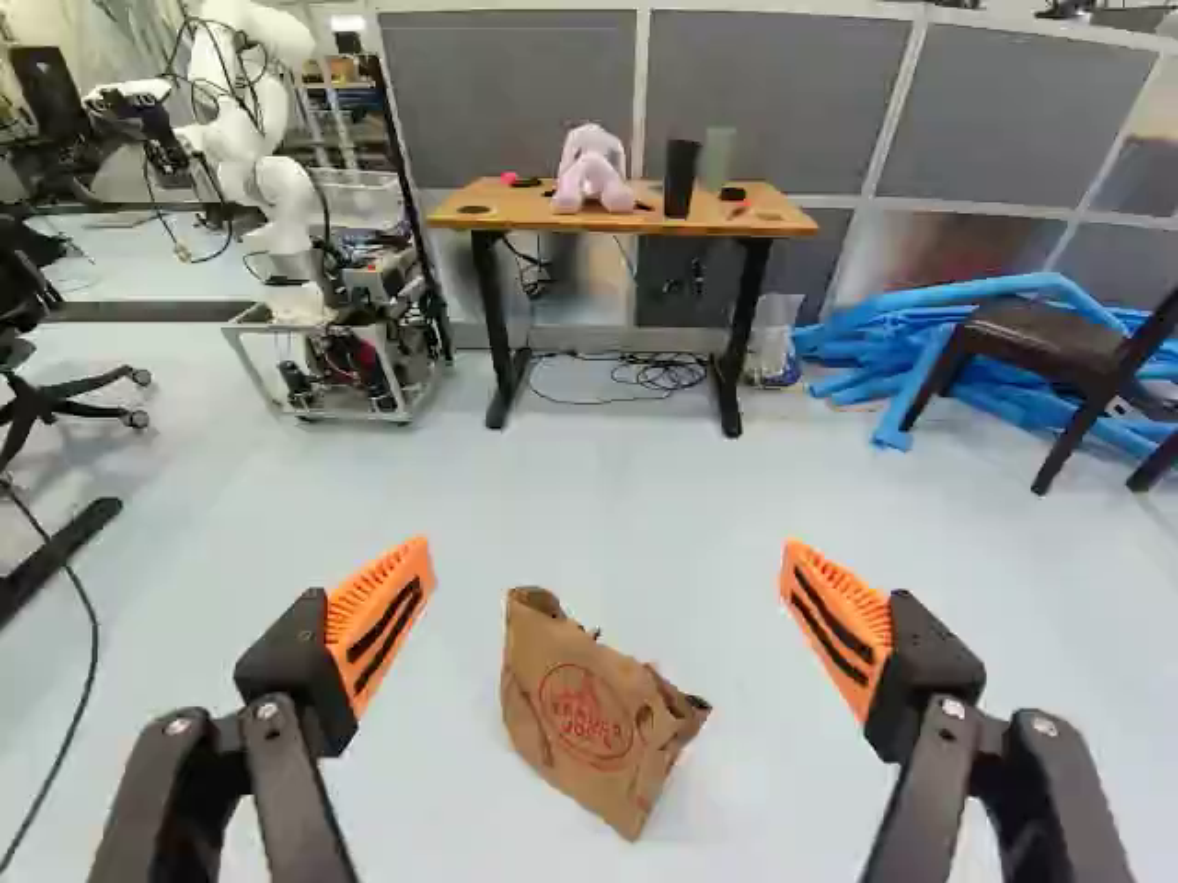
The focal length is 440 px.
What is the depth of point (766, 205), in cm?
136.4
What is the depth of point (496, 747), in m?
0.884
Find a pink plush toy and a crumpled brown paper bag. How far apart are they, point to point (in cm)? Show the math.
Pink plush toy: at (593, 170), depth ~ 118.3 cm
Crumpled brown paper bag: at (597, 718), depth ~ 74.9 cm
Gap in the image plane ~ 121.8 cm
Depth gap = 118.3 - 74.9 = 43.4 cm
Total distance = sqrt(gap in the image plane**2 + depth gap**2) = sqrt(121.8**2 + 43.4**2) = 129.3 cm
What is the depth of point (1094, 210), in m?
1.618
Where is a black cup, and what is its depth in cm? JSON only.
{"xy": [681, 179], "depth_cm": 118.3}
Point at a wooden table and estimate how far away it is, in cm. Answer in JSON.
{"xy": [534, 214], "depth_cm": 123.7}
